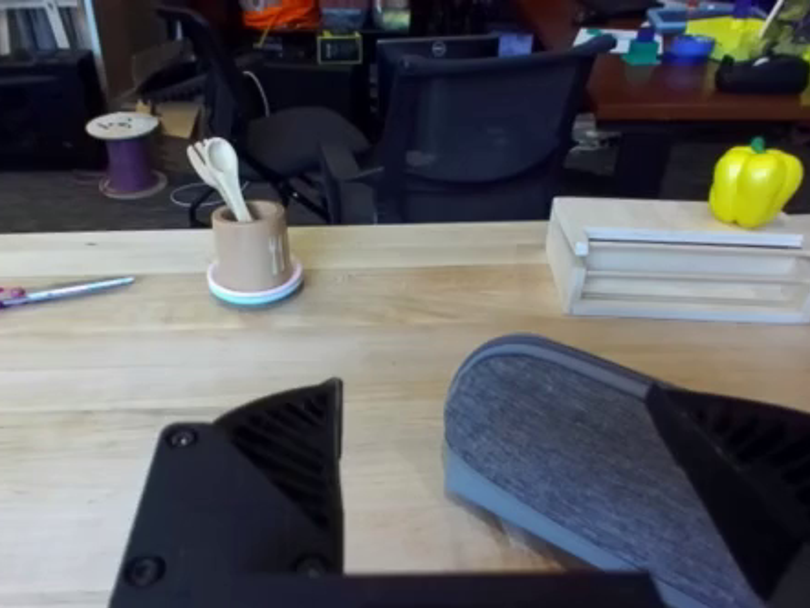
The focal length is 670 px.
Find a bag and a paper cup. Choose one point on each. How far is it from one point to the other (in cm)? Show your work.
Bag: at (561, 464), depth ~ 32.7 cm
Paper cup: at (251, 244), depth ~ 52.7 cm
Gap across the image ~ 22.6 cm
Depth gap = 52.7 - 32.7 = 20.0 cm
Total distance = sqrt(gap across the image**2 + depth gap**2) = sqrt(22.6**2 + 20.0**2) = 30.2 cm
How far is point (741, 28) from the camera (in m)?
1.588
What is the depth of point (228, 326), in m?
0.530
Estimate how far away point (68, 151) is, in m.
3.570
